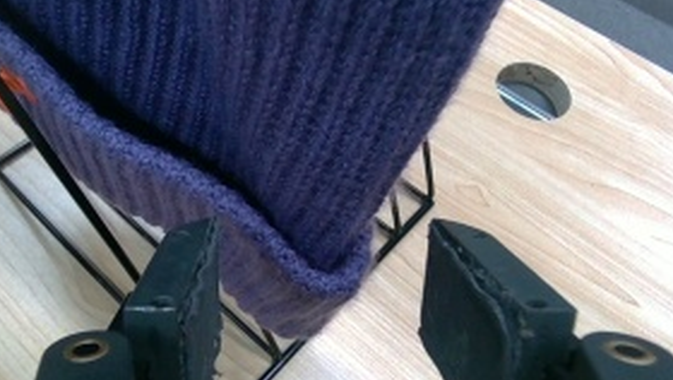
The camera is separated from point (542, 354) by 7 cm.
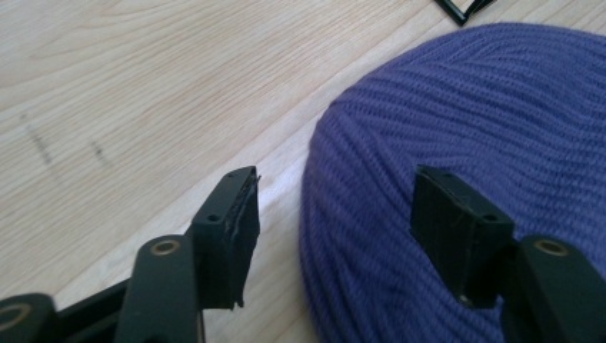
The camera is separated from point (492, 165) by 12 cm.
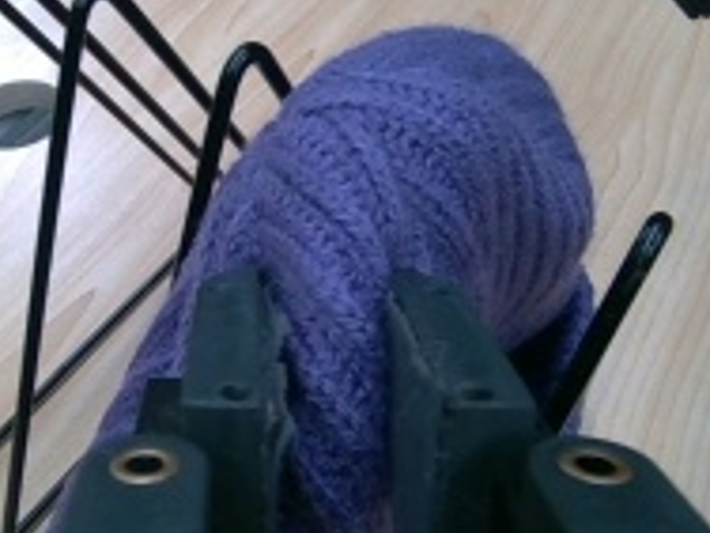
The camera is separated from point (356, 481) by 9 cm.
